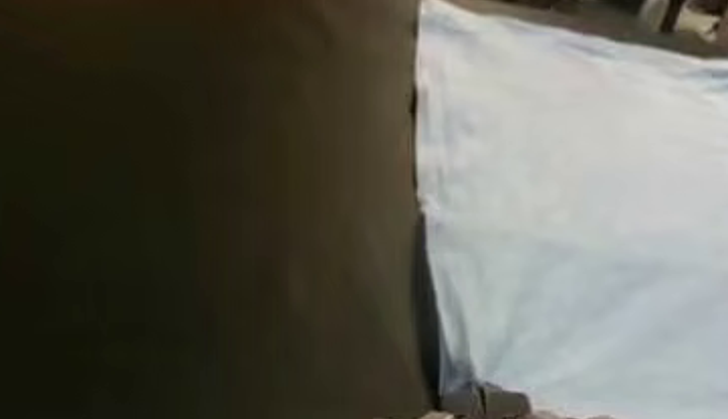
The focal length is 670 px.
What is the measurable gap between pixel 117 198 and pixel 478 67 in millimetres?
275

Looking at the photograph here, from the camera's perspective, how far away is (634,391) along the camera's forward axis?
0.815ft

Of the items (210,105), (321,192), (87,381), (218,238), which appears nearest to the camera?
(87,381)

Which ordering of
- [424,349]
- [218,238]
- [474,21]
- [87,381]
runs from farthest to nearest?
[474,21]
[218,238]
[424,349]
[87,381]

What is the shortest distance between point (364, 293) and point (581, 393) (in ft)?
0.32

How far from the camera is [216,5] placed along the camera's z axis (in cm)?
51.0

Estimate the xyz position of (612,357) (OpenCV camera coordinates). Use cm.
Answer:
(10.4, 6.2, 26.4)

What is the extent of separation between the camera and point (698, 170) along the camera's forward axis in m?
0.41

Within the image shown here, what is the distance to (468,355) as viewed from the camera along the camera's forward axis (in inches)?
9.97

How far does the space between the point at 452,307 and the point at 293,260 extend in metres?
0.07

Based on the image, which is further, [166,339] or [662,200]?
[662,200]

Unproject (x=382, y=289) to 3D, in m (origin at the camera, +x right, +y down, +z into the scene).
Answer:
(0.008, 0.034, 0.287)

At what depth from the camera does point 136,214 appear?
307mm

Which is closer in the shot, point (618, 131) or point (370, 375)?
point (370, 375)

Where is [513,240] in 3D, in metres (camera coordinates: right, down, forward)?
(0.074, 0.015, 0.321)

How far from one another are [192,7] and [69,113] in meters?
0.17

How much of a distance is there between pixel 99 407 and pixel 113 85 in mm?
222

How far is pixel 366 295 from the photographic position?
11.11 inches

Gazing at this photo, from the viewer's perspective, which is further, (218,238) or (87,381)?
(218,238)

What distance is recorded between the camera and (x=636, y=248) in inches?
12.99

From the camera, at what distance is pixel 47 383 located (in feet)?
0.76

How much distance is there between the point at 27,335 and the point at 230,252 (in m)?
0.08

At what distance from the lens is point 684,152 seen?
1.391 feet
